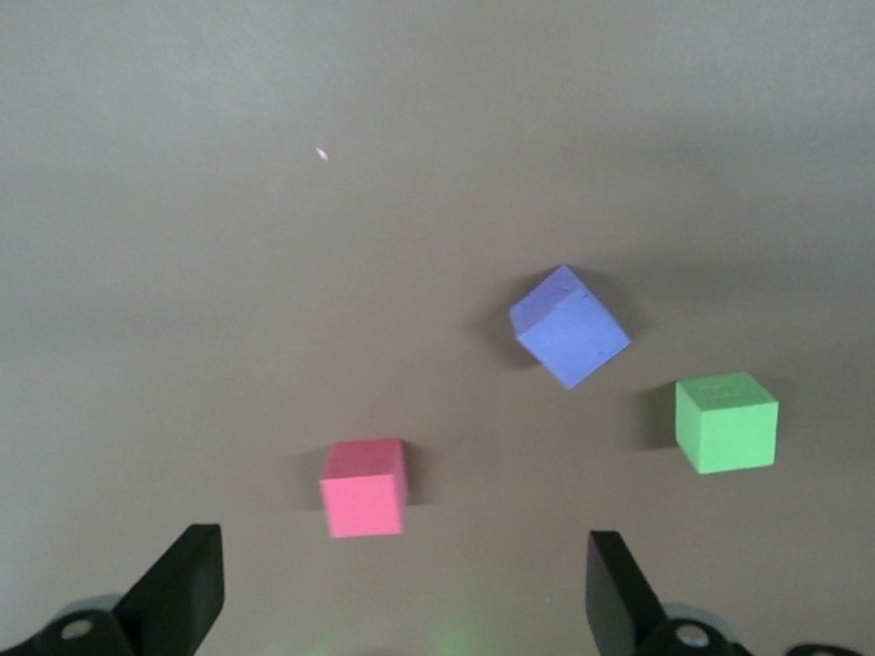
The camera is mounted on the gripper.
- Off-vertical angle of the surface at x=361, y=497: 89°
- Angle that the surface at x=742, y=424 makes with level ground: 3°
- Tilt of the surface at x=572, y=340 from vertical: 87°
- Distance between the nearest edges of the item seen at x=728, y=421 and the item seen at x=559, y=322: 8.6 centimeters
